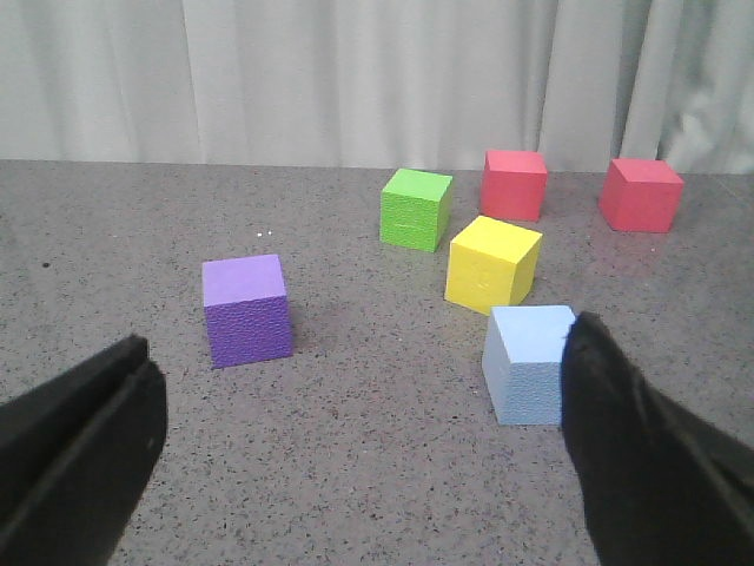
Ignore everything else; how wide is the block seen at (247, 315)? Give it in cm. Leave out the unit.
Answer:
5.8
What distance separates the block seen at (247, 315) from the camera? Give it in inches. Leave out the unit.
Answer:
16.7
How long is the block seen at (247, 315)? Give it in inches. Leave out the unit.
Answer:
3.2
